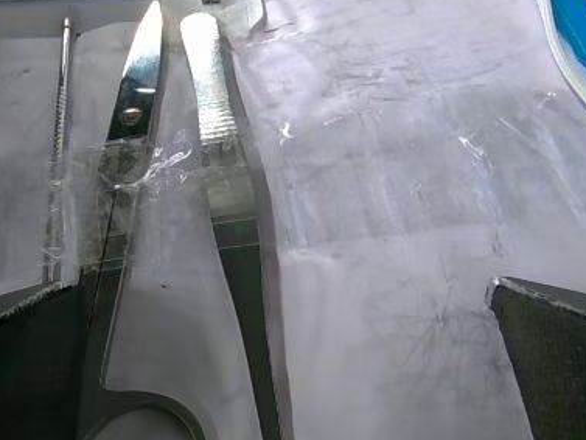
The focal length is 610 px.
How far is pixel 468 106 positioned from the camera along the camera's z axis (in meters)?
0.14

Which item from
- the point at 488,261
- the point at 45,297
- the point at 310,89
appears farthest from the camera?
the point at 310,89

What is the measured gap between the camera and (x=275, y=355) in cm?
9.9

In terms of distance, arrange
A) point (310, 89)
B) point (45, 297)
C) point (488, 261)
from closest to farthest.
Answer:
point (45, 297) < point (488, 261) < point (310, 89)

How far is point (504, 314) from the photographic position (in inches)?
3.97

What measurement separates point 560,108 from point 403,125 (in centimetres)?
3.3

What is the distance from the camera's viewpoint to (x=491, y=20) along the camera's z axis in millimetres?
153

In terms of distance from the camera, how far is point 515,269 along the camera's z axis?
110mm

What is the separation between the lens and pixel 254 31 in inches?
6.01

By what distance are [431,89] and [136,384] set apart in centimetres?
8.9

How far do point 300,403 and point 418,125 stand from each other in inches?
2.58

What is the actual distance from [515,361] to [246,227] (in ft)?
0.17

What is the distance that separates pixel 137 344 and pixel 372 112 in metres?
0.07

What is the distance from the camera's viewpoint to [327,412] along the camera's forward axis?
0.09 m

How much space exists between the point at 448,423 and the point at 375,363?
14mm

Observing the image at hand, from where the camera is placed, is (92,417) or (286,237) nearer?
(92,417)

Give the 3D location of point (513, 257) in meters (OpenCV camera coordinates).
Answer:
(0.039, 0.007, 0.112)

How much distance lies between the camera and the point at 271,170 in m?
0.12

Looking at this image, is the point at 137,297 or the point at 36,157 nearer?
the point at 137,297

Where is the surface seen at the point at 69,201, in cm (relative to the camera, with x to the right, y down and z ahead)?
(-4.5, -0.4, 11.9)

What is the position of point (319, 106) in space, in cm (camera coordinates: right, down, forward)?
(0.6, -2.4, 13.5)

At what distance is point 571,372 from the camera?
0.08 metres
